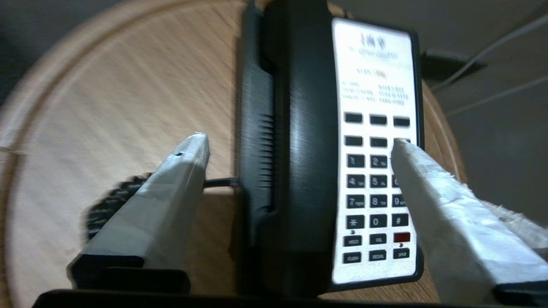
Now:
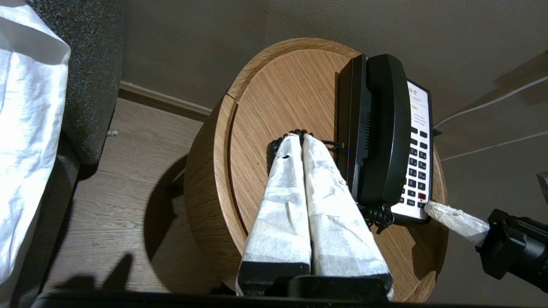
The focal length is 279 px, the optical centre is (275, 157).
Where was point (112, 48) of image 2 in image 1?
out of view
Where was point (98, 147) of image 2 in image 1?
hidden
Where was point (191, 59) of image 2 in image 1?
hidden
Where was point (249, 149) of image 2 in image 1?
[49, 230]
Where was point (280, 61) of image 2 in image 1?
[114, 50]
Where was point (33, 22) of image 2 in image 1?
out of view
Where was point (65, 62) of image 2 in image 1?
out of view
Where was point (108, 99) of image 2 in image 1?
hidden
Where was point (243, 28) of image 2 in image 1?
out of view
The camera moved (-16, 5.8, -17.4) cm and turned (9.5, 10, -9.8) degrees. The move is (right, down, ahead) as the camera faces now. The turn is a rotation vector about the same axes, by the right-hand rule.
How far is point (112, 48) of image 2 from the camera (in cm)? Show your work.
Same point in image 1: out of view, so can't triangulate
Estimated depth: about 47.3 cm
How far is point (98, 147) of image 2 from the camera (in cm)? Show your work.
Same point in image 1: hidden, so can't triangulate
Estimated depth: about 58.9 cm
